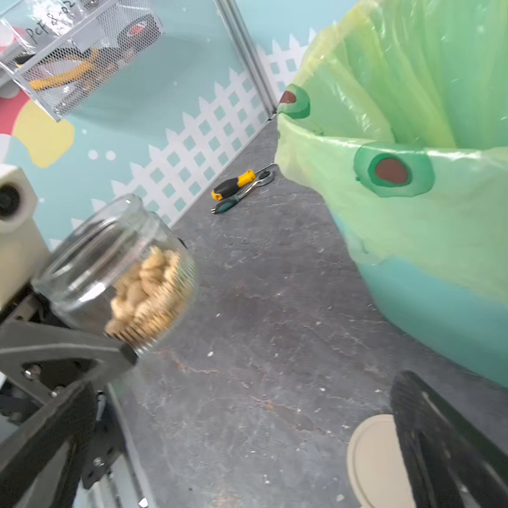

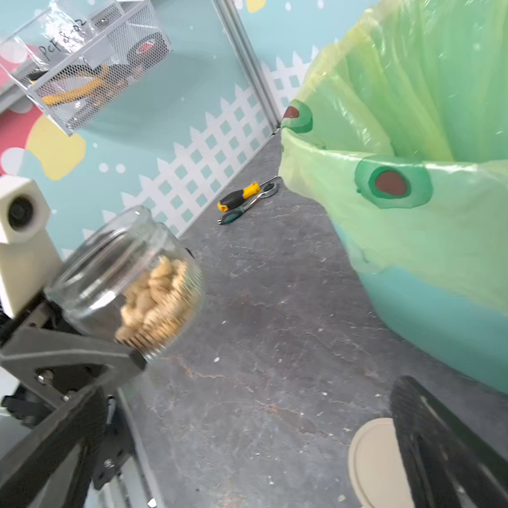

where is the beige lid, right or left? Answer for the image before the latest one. right
